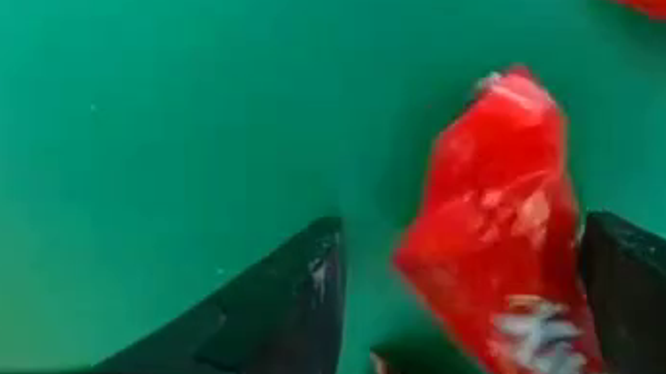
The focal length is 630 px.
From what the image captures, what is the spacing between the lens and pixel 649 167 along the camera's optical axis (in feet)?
0.35

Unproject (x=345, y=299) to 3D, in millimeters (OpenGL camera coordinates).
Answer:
(3, -20, -114)

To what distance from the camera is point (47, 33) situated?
96mm

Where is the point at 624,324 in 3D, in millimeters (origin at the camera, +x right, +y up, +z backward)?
(41, -20, -87)

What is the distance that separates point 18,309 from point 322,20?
0.232 ft

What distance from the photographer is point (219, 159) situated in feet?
0.34

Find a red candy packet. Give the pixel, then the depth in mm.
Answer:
[514, 264], 95 mm

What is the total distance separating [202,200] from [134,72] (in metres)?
0.02

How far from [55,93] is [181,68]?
1.9cm

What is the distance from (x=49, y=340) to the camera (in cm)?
11.6

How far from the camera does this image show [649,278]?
0.256 feet

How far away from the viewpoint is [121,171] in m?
0.10

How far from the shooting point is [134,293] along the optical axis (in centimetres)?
11.3

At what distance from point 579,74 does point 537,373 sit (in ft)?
0.16

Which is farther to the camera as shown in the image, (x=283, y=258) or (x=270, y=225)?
(x=270, y=225)

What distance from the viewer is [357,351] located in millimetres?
119
